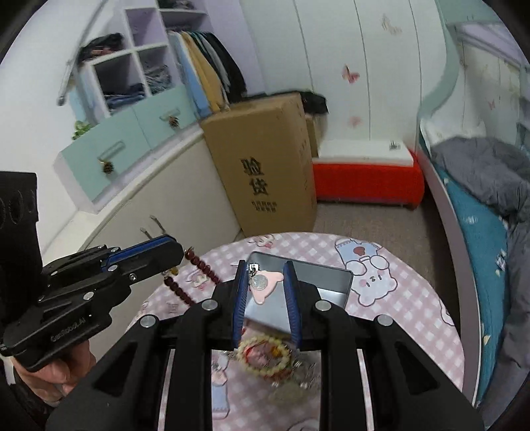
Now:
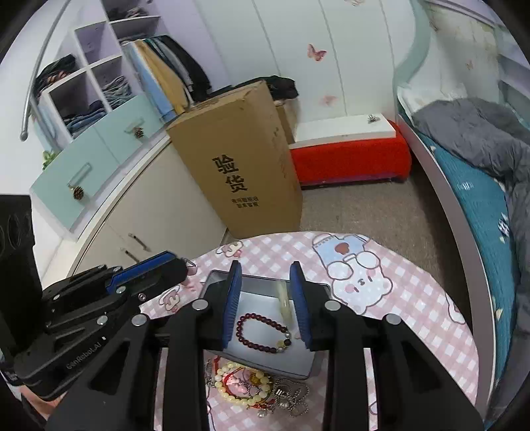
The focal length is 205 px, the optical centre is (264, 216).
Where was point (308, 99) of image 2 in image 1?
[336, 118]
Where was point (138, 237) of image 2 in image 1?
[159, 220]
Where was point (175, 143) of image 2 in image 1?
[207, 138]
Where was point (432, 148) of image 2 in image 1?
[445, 180]
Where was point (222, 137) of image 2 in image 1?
[254, 141]
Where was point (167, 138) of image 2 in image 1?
[200, 132]
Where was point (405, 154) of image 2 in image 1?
[419, 183]
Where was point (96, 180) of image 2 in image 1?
[127, 159]
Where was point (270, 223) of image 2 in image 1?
[283, 230]
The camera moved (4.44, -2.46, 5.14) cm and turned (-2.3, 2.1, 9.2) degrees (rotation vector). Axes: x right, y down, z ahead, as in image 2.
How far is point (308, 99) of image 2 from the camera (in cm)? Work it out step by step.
Same point in image 1: (336, 118)
Lens distortion: too large to triangulate
Depth ≈ 122.0 cm
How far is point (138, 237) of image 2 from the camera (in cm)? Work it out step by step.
Same point in image 1: (159, 220)
Lens distortion: too large to triangulate
Depth ≈ 70.5 cm
